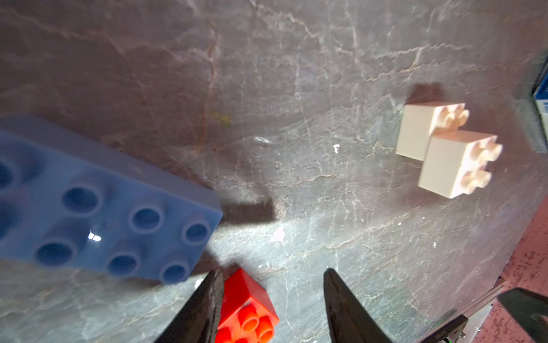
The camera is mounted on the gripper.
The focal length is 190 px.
Reaching the long blue lego brick at pixel (96, 211) means the fingers travel 4.9 centimetres left, 5.4 centimetres up and 1.9 centimetres back.
